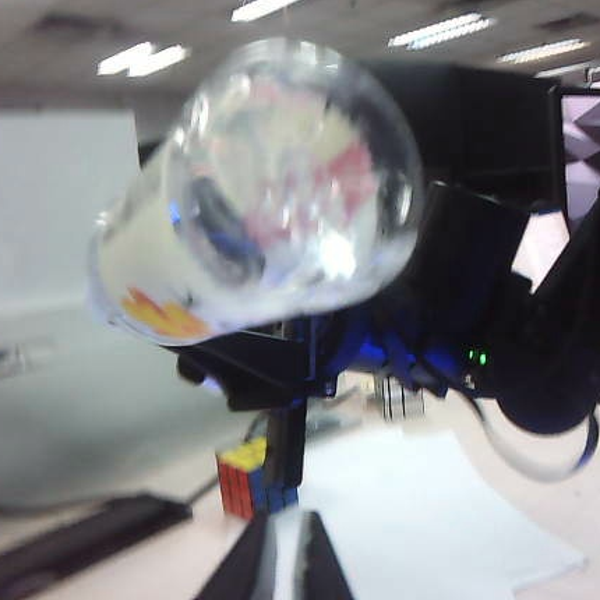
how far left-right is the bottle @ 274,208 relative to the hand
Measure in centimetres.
Left by 1.4 centimetres.
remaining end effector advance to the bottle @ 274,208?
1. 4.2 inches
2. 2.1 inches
1
